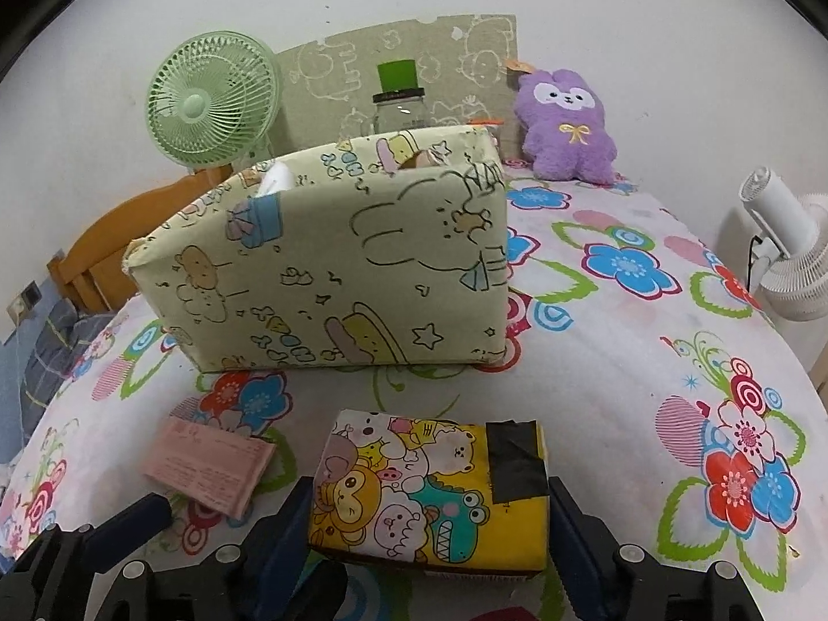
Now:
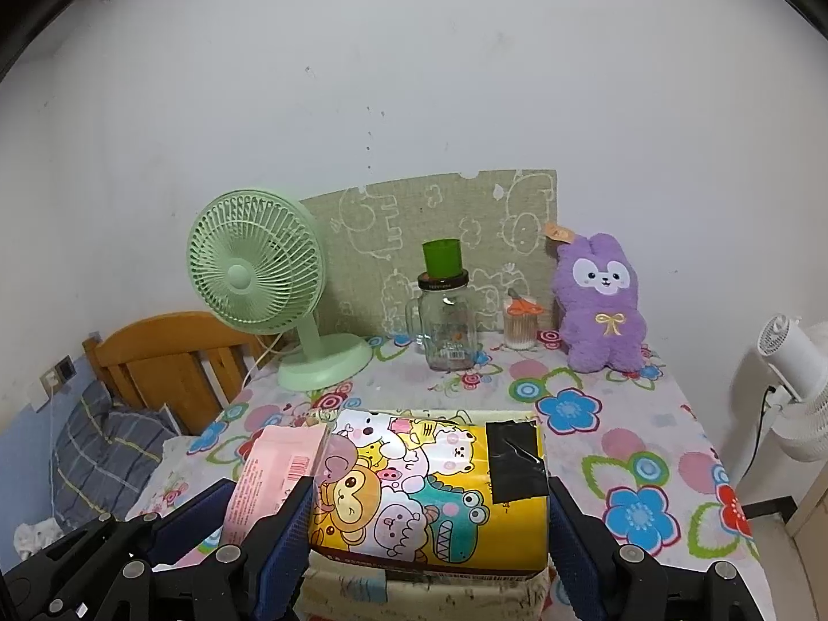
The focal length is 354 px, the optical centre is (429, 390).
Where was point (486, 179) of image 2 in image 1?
[444, 23]
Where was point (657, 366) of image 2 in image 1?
[630, 185]
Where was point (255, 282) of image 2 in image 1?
[209, 109]
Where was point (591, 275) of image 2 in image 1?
[553, 94]
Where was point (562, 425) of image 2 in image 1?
[528, 205]
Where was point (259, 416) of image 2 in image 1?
hidden
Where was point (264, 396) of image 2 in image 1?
hidden
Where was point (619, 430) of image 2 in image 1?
[593, 211]
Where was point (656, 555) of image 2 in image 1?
[658, 297]
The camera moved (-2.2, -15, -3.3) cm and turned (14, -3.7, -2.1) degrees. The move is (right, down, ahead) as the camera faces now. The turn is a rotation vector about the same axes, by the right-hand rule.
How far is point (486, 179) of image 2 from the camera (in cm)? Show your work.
Match in image 1: (444, 23)
Lens distortion: too large to triangulate
Depth by eye ≈ 48.7 cm
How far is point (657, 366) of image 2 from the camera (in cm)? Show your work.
Match in image 1: (630, 185)
Lens distortion: too large to triangulate
Depth by eye ≈ 46.1 cm
